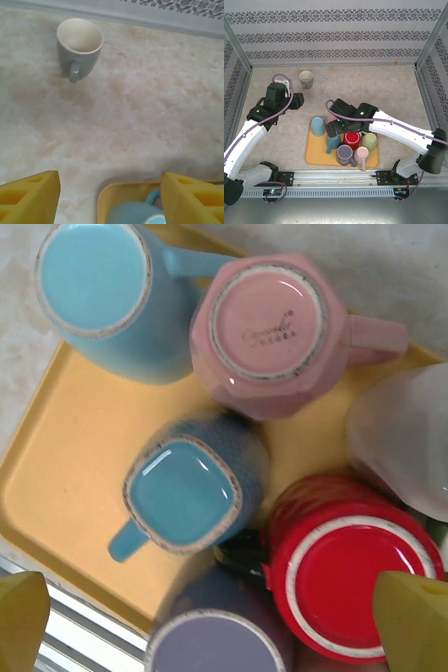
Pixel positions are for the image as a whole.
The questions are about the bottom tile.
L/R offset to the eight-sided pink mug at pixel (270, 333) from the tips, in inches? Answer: 1 in to the right
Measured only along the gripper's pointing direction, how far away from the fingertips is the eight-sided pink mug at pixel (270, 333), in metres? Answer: 0.09 m
